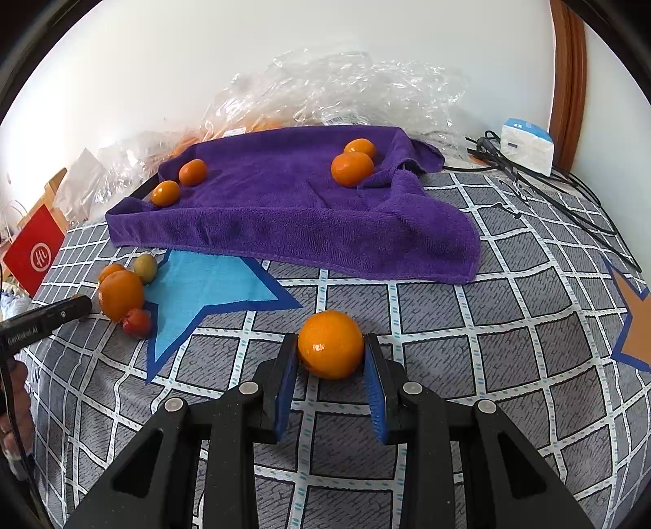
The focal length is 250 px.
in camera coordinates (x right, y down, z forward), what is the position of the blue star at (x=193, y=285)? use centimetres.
[-10.2, 0.6, 16.7]
